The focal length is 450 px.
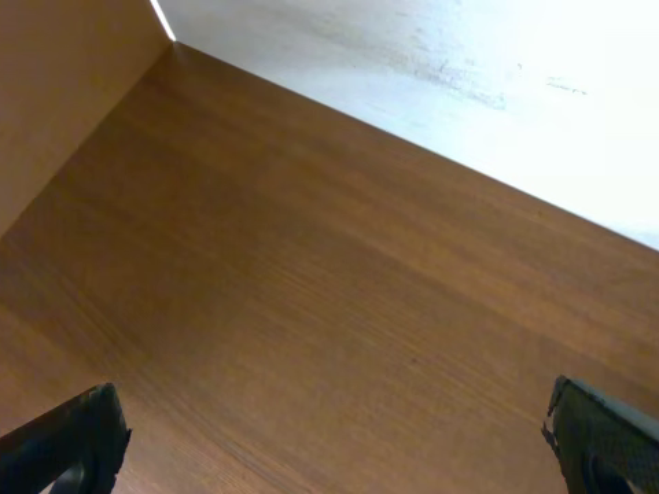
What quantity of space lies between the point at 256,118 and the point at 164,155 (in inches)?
5.20

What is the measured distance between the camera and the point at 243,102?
0.62m

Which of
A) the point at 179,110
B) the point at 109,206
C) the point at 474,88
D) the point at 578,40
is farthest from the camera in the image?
the point at 179,110

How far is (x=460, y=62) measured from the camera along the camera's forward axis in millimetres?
415

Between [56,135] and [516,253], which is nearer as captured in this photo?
[516,253]

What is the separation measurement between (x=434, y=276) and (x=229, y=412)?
266mm

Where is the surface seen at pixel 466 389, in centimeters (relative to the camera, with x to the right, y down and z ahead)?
(14.1, 14.7, 45.4)

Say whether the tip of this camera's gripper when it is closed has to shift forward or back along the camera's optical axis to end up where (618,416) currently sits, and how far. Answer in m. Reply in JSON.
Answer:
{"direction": "back", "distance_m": 0.022}

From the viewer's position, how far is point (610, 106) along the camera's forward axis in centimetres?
36.6

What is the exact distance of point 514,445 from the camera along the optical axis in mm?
430

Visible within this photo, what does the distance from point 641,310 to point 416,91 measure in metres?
0.34

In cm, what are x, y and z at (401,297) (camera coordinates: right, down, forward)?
(8.1, 5.6, 49.7)

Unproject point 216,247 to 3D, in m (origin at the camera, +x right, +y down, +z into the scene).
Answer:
(-0.136, 0.001, 0.543)

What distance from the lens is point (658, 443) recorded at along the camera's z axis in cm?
6.4

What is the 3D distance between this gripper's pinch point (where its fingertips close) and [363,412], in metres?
0.39

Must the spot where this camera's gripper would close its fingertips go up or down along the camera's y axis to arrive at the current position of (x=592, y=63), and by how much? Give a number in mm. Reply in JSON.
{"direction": "up", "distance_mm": 179}

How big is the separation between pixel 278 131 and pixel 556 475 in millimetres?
505

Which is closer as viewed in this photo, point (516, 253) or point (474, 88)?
point (474, 88)

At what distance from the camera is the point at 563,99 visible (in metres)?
0.39

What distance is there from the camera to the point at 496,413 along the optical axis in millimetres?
442

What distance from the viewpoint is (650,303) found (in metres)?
0.47

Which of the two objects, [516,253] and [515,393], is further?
[516,253]

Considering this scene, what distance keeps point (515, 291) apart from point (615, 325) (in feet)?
0.35

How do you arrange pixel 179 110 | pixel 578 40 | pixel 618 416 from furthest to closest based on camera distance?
pixel 179 110, pixel 578 40, pixel 618 416

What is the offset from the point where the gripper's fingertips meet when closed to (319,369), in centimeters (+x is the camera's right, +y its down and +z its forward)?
(-1.3, 9.7, 38.2)

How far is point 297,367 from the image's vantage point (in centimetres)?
48.1

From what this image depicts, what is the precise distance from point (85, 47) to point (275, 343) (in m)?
0.44
